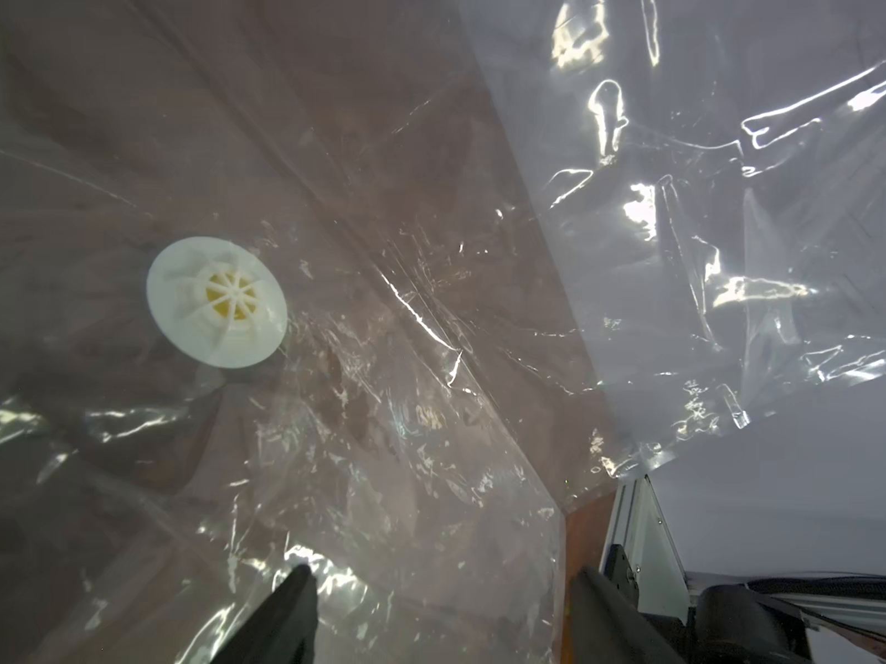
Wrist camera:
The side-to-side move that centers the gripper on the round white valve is 3.6 inches to the left.
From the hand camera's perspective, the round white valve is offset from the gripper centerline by 1.3 inches up.
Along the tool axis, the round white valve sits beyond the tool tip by 3.2 inches.
